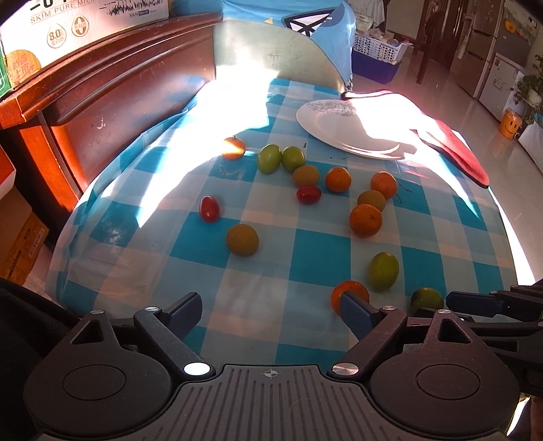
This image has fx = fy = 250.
depth check: the spot at x=328, y=331 beyond the spot at x=359, y=232?
A. Yes
B. No
B. No

Can you tell me which is farther away, the spot at x=131, y=112 or the spot at x=452, y=68?
A. the spot at x=452, y=68
B. the spot at x=131, y=112
A. the spot at x=452, y=68

How far does the camera sit from the spot at x=111, y=138?
A. 26 centimeters
B. 54 centimeters
A. 26 centimeters

